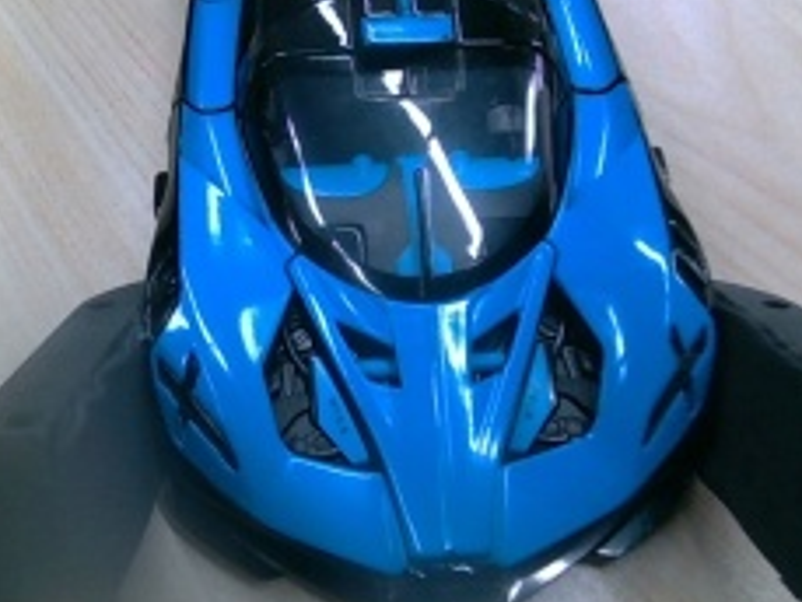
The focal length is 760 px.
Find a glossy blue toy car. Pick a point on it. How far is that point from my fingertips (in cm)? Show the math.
Where the fingertips would meet: pixel (419, 330), depth ~ 11.2 cm
Glossy blue toy car: pixel (429, 316), depth ~ 7.8 cm
Forward = object depth - fingertip depth = 7.8 - 11.2 = -3.4 cm
Right of the fingertips ~ -0.2 cm
Down from the fingertips ~ -0.3 cm
Distance = sqrt(forward**2 + right**2 + down**2) = sqrt((-3.4)**2 + (-0.2)**2 + (-0.3)**2) = 3.4 cm
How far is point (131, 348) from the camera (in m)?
0.08
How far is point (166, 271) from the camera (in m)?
0.08
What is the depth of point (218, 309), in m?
0.08
